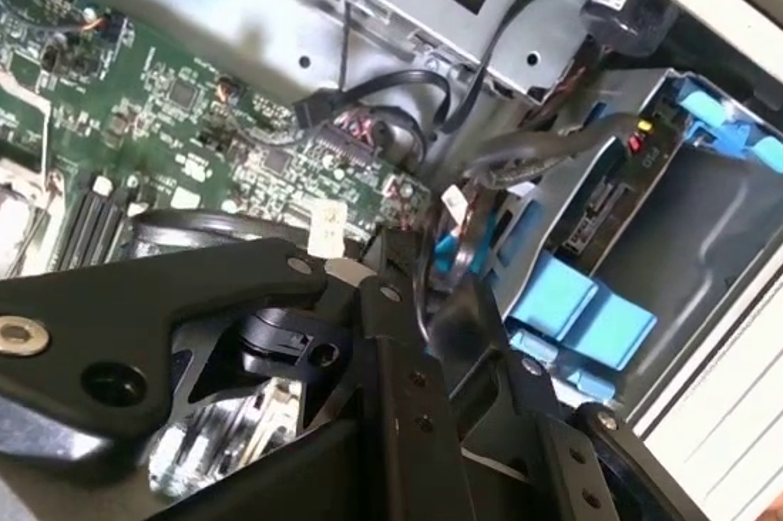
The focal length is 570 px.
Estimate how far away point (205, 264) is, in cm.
9.5
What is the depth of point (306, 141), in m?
0.31
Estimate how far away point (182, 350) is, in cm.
8.8
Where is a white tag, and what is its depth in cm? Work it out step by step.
Location: (329, 212)
Endpoints: (310, 228), (345, 230)
Size in the image = sqrt((345 - 310)^2 + (230 - 228)^2) = 35 px
Actual size: about 1.3 cm
Depth = focal length * actual size / size in the image = 570 * 1.3 / 35 = 21.2 cm
